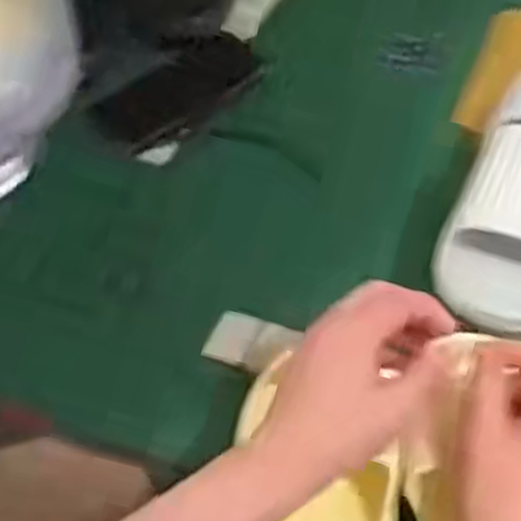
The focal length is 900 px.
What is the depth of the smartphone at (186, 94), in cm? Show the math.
Edges: (110, 141), (251, 47)
True size across the line of sight ~ 14.3 cm
Size in the image = sqrt((251 - 110)**2 + (141 - 47)**2) = 169 px
Distance from the camera = focal length * true size / size in the image = 900 * 14.3 / 169 = 76.2 cm
